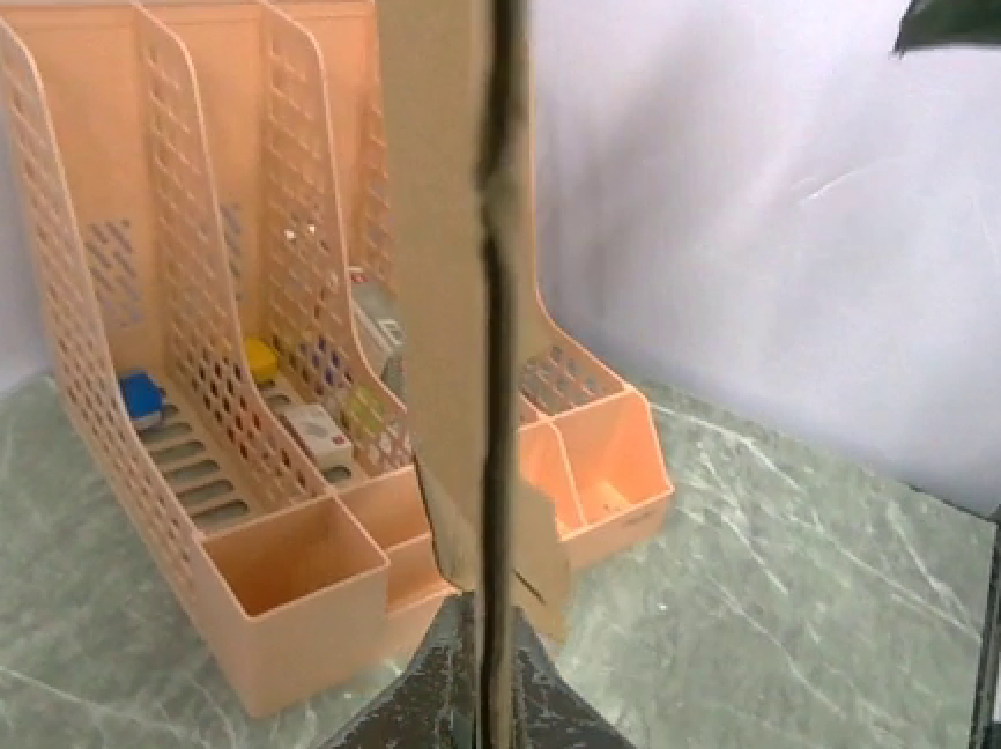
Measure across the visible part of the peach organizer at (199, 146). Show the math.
Actual span ≈ 43.2 cm
Edges: (179, 4), (271, 710)
Span in pixels = sqrt((271 - 179)^2 + (710 - 4)^2) = 712 px
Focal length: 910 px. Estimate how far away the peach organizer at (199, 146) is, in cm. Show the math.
Depth = focal length * actual span / span in pixels = 910 * 43.2 / 712 = 55.2 cm
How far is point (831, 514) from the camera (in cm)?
72.3
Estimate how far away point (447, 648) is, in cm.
12.0
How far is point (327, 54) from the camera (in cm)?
62.7
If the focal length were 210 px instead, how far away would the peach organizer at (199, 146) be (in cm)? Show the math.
Depth = focal length * actual span / span in pixels = 210 * 43.2 / 712 = 12.7 cm
